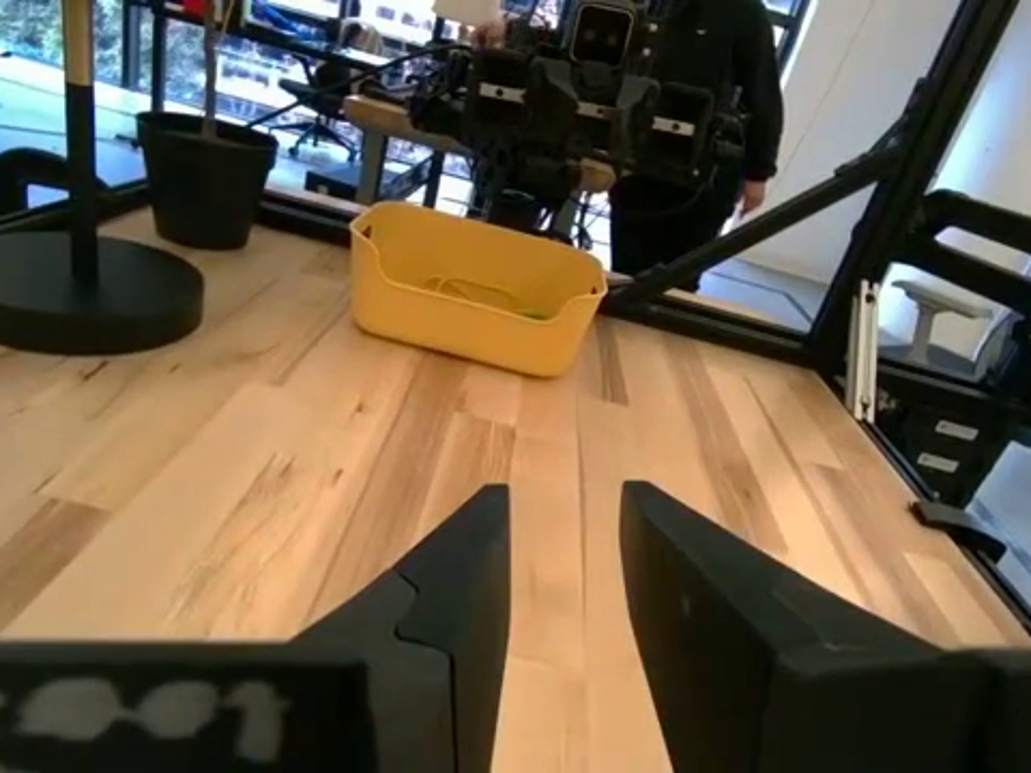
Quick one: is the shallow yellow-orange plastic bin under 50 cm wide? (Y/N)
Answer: Y.
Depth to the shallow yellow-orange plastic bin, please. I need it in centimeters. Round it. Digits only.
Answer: 65
